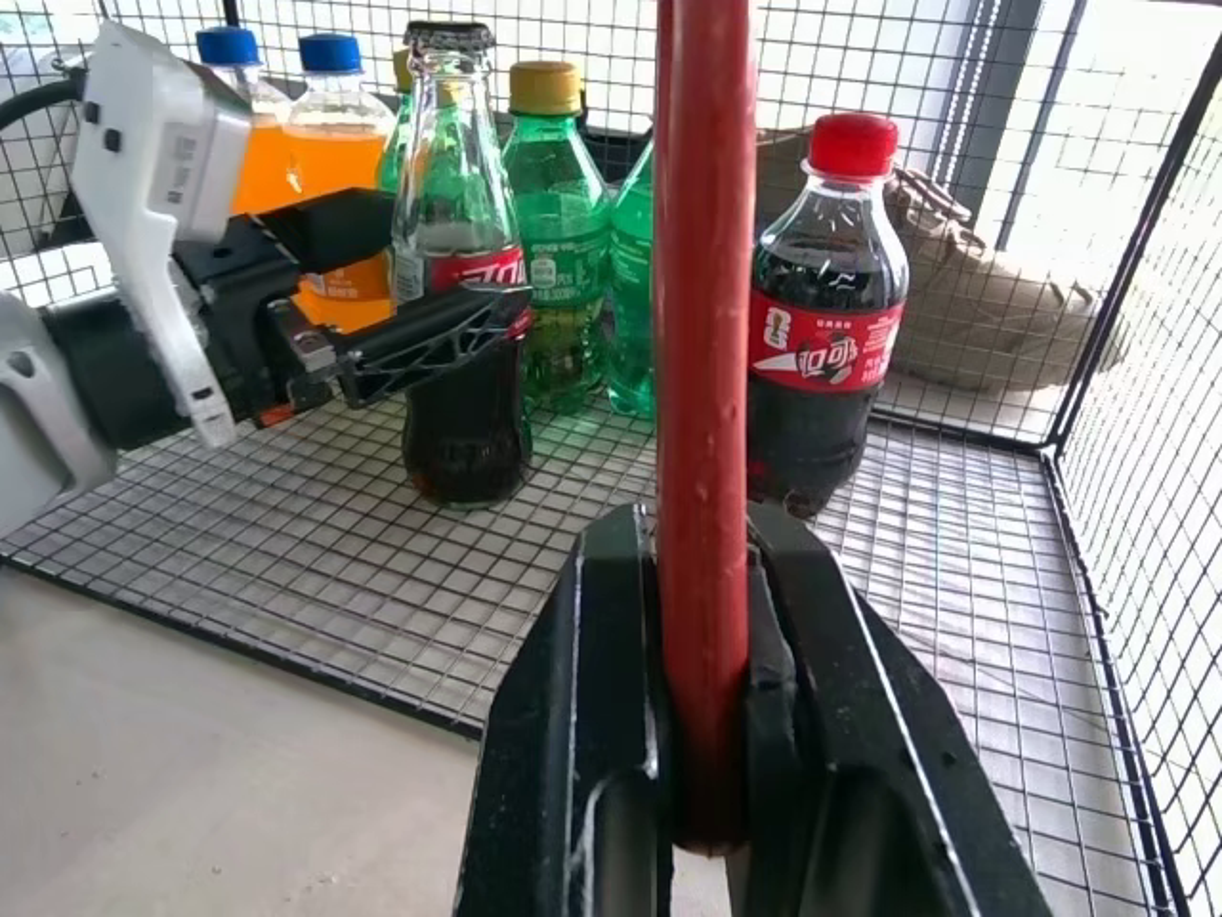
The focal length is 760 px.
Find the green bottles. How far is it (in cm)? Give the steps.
Location: (564, 251)
Edges: (546, 64), (577, 408)
Size in pixels = √((577 − 546)² + (408 − 64)²) = 345 px
Physical size ≈ 15.0 cm
Distance from the camera = focal length × physical size / size in pixels = 760 × 15.0 / 345 = 33.0 cm
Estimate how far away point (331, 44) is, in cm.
35.0
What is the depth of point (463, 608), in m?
0.27
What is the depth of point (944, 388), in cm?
40.7
